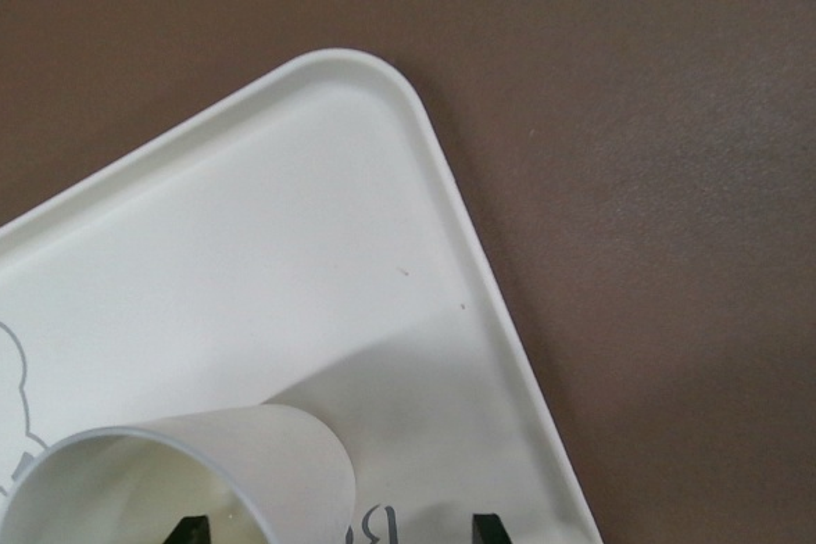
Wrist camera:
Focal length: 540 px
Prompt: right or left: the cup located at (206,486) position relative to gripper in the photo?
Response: left

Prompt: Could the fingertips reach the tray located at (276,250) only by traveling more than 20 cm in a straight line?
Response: no

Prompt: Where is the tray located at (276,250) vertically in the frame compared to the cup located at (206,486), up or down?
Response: up

